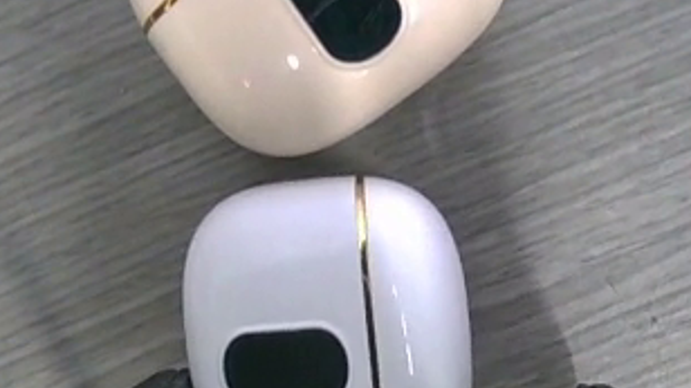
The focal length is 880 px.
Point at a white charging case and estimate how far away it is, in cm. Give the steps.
Pixel: (326, 292)
Opposite edges: (190, 355), (469, 330)
Size in the image = √((469 − 190)² + (355 − 330)²) = 280 px
Actual size ≈ 4.3 cm
Depth = focal length × actual size / size in the image = 880 × 4.3 / 280 = 13.5 cm
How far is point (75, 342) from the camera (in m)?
0.156
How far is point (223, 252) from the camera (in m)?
0.131
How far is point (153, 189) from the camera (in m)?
0.150
